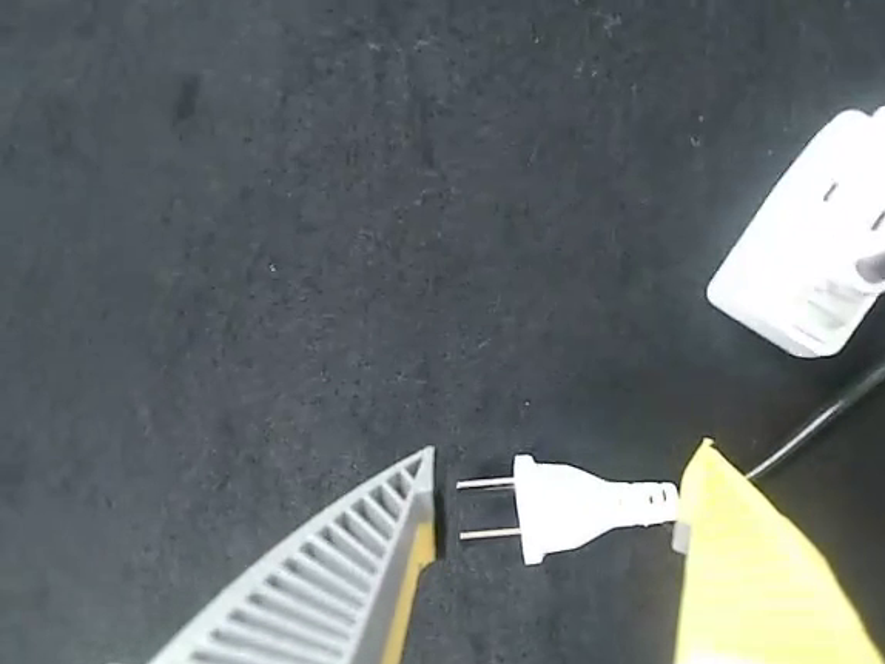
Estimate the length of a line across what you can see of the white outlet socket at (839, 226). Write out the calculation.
True span ≈ 2.7 cm
Opposite edges: (776, 183), (879, 254)
Span in the image = √((879 - 776)² + (254 - 183)²) = 125 px
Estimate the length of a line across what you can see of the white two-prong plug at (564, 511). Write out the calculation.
True span ≈ 2.0 cm
Opposite edges: (557, 552), (573, 467)
Span in the image = √((573 - 557)² + (552 - 467)²) = 86 px
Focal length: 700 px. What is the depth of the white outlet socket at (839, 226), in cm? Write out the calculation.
Depth = focal length · true span / span in the image = 700 · 2.7 / 125 = 15.1 cm
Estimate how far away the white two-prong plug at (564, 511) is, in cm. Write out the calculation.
Depth = focal length · true span / span in the image = 700 · 2.0 / 86 = 16.3 cm
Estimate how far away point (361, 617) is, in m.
0.09
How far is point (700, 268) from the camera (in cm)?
17.2
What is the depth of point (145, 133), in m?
0.19
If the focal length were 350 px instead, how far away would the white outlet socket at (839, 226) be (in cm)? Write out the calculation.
Depth = focal length · true span / span in the image = 350 · 2.7 / 125 = 7.6 cm
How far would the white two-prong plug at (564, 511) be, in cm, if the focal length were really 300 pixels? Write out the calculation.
Depth = focal length · true span / span in the image = 300 · 2.0 / 86 = 7.0 cm
